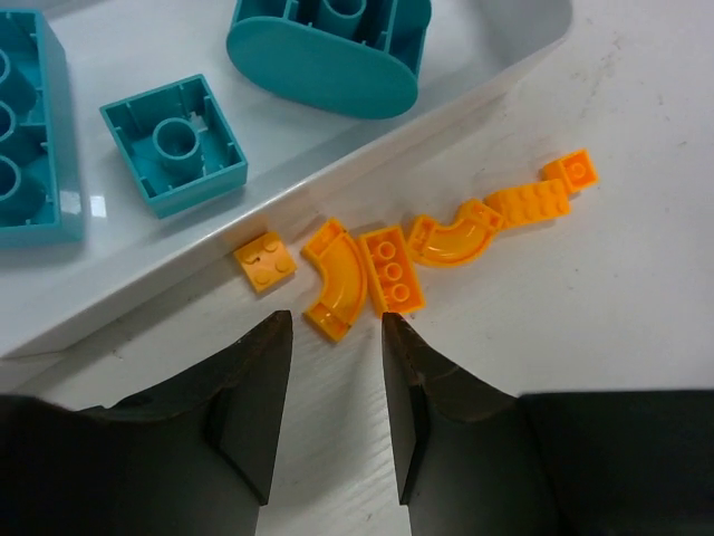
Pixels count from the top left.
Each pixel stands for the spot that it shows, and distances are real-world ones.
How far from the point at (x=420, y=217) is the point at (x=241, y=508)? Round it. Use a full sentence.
Taking depth into account, the point at (x=241, y=508) and the point at (x=420, y=217) are 11 centimetres apart.
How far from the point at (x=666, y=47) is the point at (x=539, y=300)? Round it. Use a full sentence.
Taking depth into account, the point at (x=539, y=300) and the point at (x=666, y=47) are 15 centimetres apart.
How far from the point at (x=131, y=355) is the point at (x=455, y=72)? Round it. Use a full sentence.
Taking depth into account, the point at (x=455, y=72) and the point at (x=131, y=355) are 17 centimetres apart.
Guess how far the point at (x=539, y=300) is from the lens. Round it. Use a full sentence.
The point at (x=539, y=300) is at a depth of 18 centimetres.
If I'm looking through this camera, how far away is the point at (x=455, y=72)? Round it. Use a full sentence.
The camera sees the point at (x=455, y=72) at a depth of 18 centimetres.
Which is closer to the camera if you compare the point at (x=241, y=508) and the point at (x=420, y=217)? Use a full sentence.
Looking at the point at (x=241, y=508) and the point at (x=420, y=217), what sits nearer the lens is the point at (x=241, y=508).
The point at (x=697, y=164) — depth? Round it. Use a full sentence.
In camera coordinates, the point at (x=697, y=164) has a depth of 21 centimetres.
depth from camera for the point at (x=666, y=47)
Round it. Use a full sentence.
The scene depth at the point at (x=666, y=47) is 22 centimetres.
